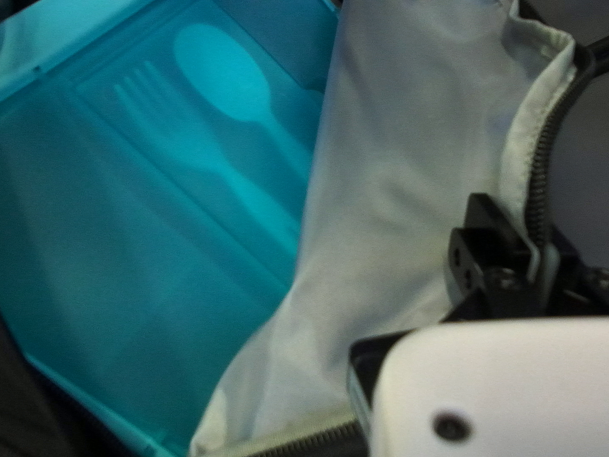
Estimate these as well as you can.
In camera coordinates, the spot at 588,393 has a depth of 7 cm.
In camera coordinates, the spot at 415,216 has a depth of 18 cm.
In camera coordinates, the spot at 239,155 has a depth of 21 cm.
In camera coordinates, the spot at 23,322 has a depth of 18 cm.
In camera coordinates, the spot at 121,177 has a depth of 19 cm.
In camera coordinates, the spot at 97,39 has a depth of 19 cm.
